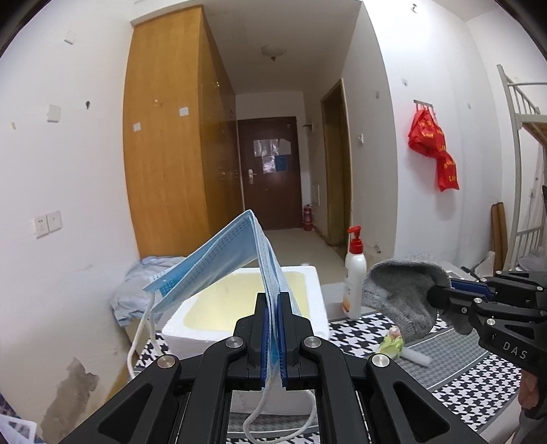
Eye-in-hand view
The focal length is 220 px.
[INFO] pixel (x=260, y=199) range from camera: 3890 millimeters
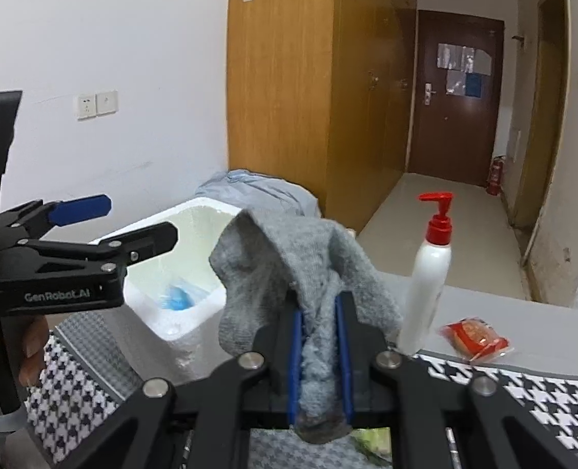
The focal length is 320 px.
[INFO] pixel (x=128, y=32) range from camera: 911 millimeters
